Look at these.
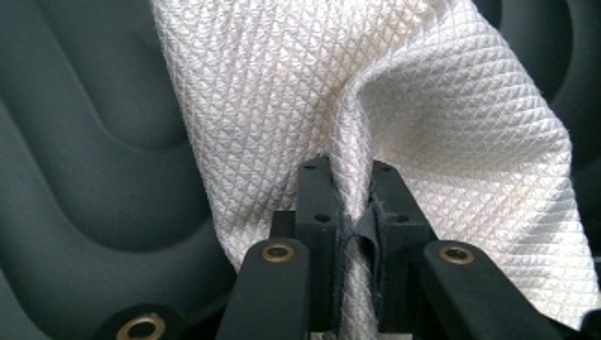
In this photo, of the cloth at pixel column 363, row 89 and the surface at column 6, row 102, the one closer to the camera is the cloth at pixel column 363, row 89.
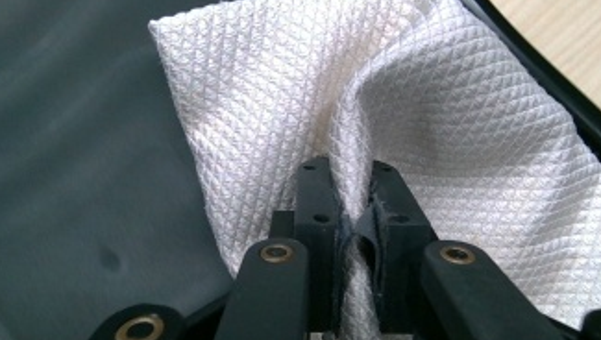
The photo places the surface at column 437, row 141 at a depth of 12.3 cm.
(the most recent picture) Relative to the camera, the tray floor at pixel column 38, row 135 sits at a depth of 24.7 cm.
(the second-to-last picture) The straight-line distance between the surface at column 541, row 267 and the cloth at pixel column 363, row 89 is 8.0 cm.
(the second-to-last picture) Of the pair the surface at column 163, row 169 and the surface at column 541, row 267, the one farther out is the surface at column 163, row 169.
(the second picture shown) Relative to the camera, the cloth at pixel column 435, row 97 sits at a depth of 10.9 cm.
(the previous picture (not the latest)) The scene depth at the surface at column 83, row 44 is 17.4 cm.
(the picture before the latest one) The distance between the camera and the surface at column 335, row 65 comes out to 12.1 cm.
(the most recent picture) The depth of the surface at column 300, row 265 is 7.0 cm.
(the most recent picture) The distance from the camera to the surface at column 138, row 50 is 25.8 cm.
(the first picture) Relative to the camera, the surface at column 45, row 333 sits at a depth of 16.3 cm.
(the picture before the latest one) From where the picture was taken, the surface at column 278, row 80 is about 12.1 cm away.
